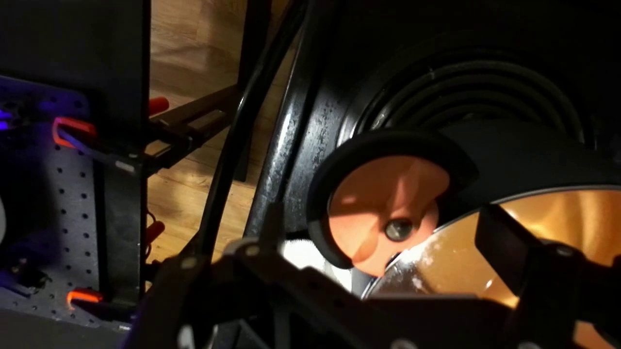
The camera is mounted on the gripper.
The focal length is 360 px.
Q1. Find the depth of the spot at (540,74). Give it in mm. No need to be exact.
A1. 278

Q2. What's the z-distance of the spot at (287,118) from the camera (mm)? No need to be exact.
A2. 315

Q3. How far off is the spot at (254,149) from the spot at (307,214) (mm)? No need to be exact.
A3. 1111

